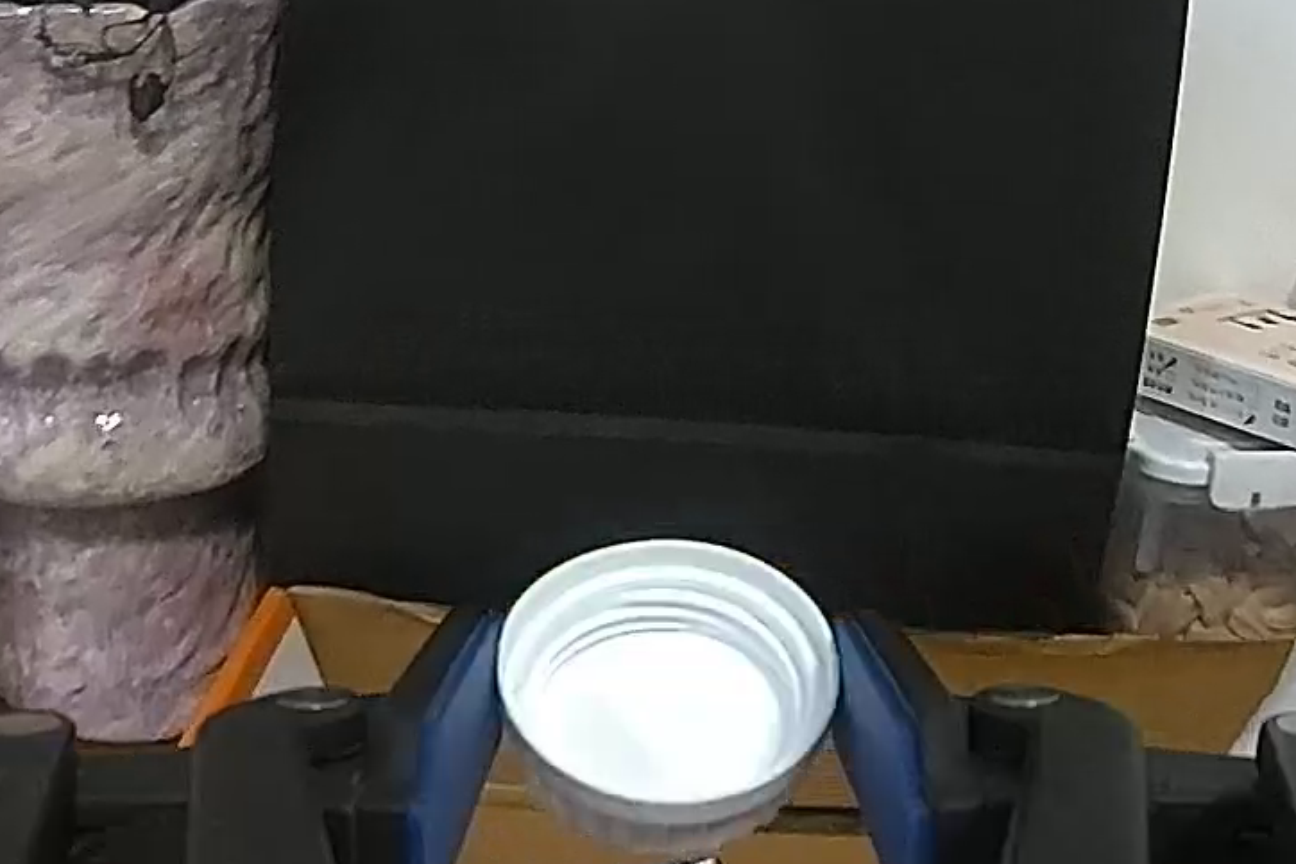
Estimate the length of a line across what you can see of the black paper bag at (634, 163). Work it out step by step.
Real size: about 24.7 cm
Opposite edges: (278, 132), (1160, 210)
Size in the image = sqrt((1160 - 278)^2 + (210 - 132)^2) = 885 px
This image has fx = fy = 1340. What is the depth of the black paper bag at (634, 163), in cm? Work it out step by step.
Distance from the camera = focal length * real size / size in the image = 1340 * 24.7 / 885 = 37.4 cm
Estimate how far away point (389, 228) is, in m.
0.363
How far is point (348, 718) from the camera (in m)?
0.109
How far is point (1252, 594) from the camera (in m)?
0.411
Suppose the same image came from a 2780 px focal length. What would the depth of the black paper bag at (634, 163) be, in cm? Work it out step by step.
Distance from the camera = focal length * real size / size in the image = 2780 * 24.7 / 885 = 77.6 cm
